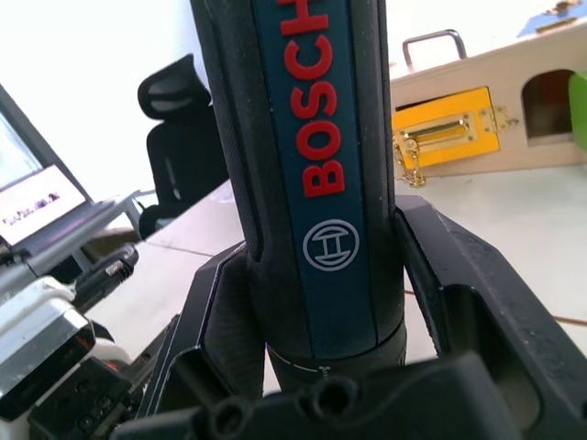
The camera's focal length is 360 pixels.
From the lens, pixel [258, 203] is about 7 centimetres away.
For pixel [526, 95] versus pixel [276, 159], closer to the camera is pixel [276, 159].
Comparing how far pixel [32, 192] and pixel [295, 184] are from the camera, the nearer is pixel [295, 184].
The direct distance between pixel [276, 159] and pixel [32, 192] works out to 155 centimetres.
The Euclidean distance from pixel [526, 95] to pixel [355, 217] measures 36 centimetres.
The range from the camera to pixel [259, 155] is 6 centimetres.
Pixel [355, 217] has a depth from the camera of 7 centimetres.
